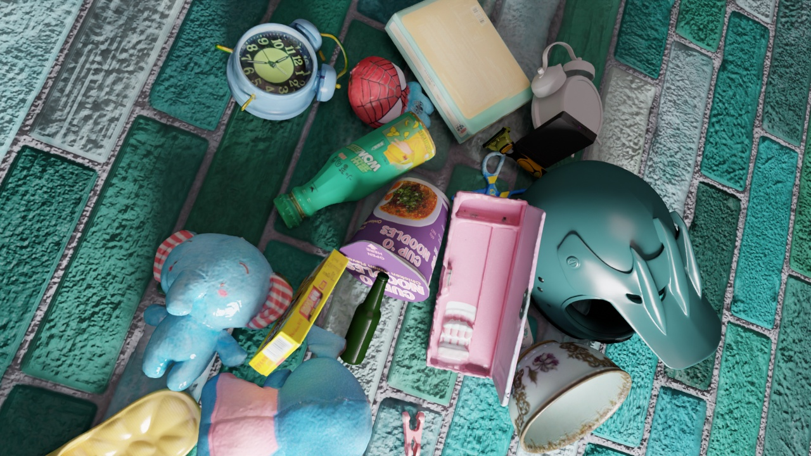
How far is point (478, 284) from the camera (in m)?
0.638
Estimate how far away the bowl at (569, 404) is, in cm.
74.6
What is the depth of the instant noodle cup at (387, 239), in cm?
72.3
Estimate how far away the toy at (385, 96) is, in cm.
78.0
